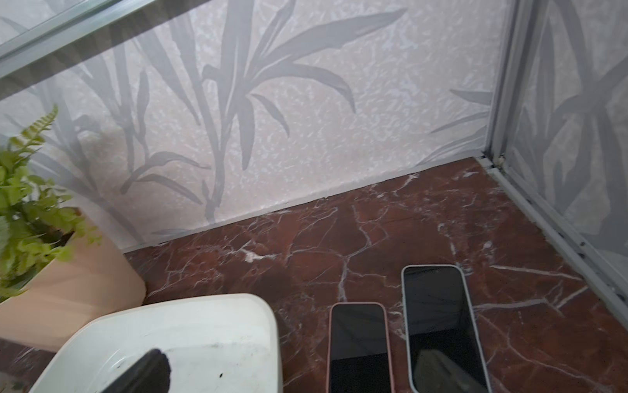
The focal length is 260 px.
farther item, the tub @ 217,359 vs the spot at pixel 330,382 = the tub @ 217,359
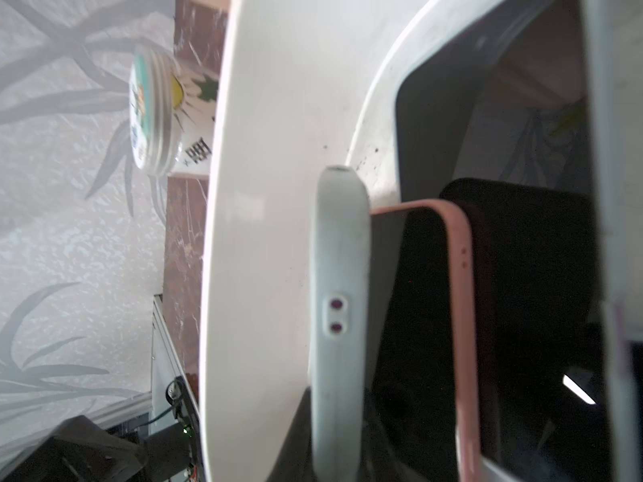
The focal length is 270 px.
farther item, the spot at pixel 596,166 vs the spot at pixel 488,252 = the spot at pixel 488,252
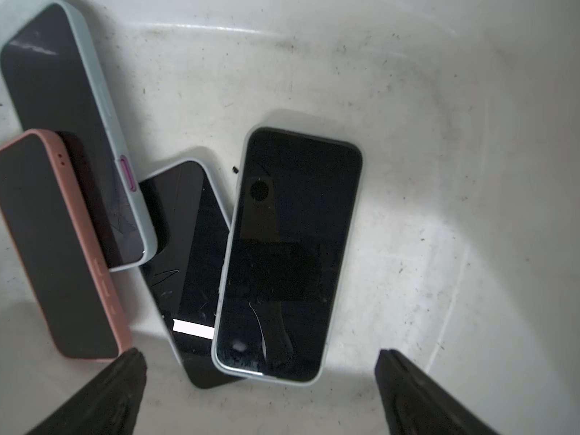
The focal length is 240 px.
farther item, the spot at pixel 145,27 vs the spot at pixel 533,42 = the spot at pixel 145,27
